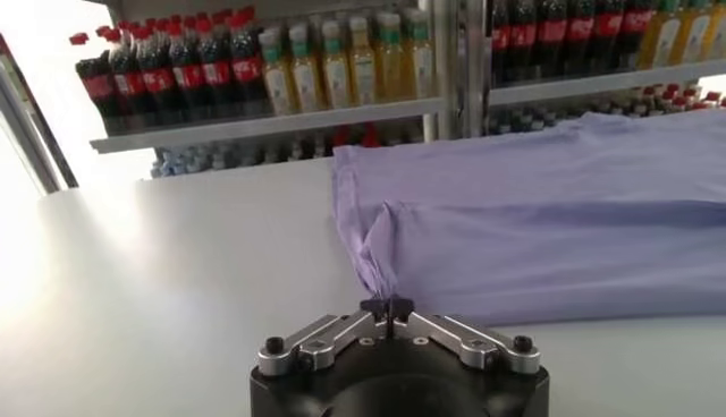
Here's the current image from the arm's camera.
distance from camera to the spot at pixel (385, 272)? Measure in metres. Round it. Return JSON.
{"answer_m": 0.26}
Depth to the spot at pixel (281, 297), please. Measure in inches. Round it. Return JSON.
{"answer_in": 10}
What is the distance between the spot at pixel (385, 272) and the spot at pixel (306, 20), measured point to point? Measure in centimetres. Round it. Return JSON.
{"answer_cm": 94}
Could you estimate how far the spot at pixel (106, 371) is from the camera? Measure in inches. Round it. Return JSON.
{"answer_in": 8}
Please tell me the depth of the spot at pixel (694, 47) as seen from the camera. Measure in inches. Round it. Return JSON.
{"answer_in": 37}
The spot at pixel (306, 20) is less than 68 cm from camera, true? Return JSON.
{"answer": false}
